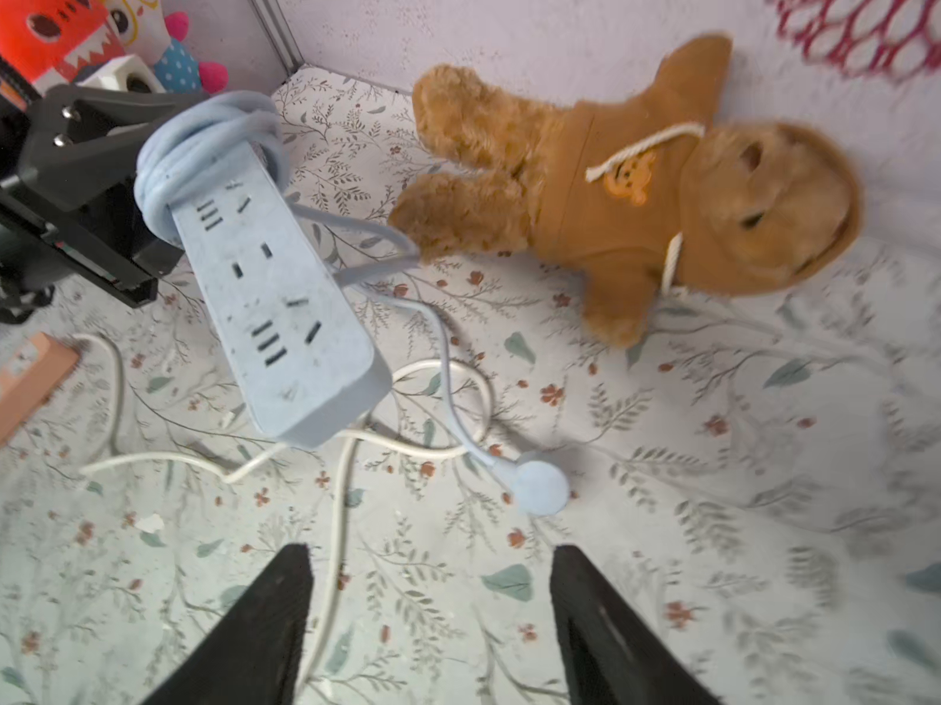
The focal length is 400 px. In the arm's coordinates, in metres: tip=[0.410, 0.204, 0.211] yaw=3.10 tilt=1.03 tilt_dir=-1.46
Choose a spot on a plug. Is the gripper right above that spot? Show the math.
Plug: pixel (540, 486)
Going straight down, the gripper lands at: (504, 590)
Offset right in the picture ≈ 0.030 m
Offset up in the picture ≈ 0.055 m
Picture right, in the arm's axes = (cos(yaw), sin(yaw)) = (cos(3.10), sin(3.10)) = (-0.999, 0.042)
Picture up, in the arm's axes = (-sin(yaw), cos(yaw)) = (-0.042, -0.999)
Move = offset right × picture right + offset up × picture up = 0.030 × (-0.999, 0.042) + 0.055 × (-0.042, -0.999) = (-0.032, -0.054) m
New position = tip + move = (0.410, 0.204) + (-0.032, -0.054) = (0.378, 0.150) m
Distance to move = √((-0.032)² + (-0.054)²) = 0.063 m
Lined up (within 0.02 m)? 0.063 ≥ 0.02, so no
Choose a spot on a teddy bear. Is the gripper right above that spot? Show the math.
Teddy bear: pixel (634, 196)
Going straight down, the gripper lands at: (504, 590)
Offset right in the picture ≈ 0.117 m
Offset up in the picture ≈ 0.223 m
Picture right, in the arm's axes = (cos(yaw), sin(yaw)) = (cos(3.10), sin(3.10)) = (-0.999, 0.042)
Picture up, in the arm's axes = (-sin(yaw), cos(yaw)) = (-0.042, -0.999)
Move = offset right × picture right + offset up × picture up = 0.117 × (-0.999, 0.042) + 0.223 × (-0.042, -0.999) = (-0.126, -0.218) m
New position = tip + move = (0.410, 0.204) + (-0.126, -0.218) = (0.284, -0.014) m
Distance to move = √((-0.126)² + (-0.218)²) = 0.252 m
Lined up (within 0.02 m)? 0.252 ≥ 0.02, so no
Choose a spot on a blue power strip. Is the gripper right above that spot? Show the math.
Blue power strip: pixel (273, 292)
Going straight down, the gripper lands at: (504, 590)
Offset right in the picture ≈ -0.056 m
Offset up in the picture ≈ 0.080 m
Picture right, in the arm's axes = (cos(yaw), sin(yaw)) = (cos(3.10), sin(3.10)) = (-0.999, 0.042)
Picture up, in the arm's axes = (-sin(yaw), cos(yaw)) = (-0.042, -0.999)
Move = offset right × picture right + offset up × picture up = -0.056 × (-0.999, 0.042) + 0.080 × (-0.042, -0.999) = (0.053, -0.082) m
New position = tip + move = (0.410, 0.204) + (0.053, -0.082) = (0.463, 0.122) m
Distance to move = √(0.053² + (-0.082)²) = 0.098 m
Lined up (within 0.02 m)? 0.098 ≥ 0.02, so no
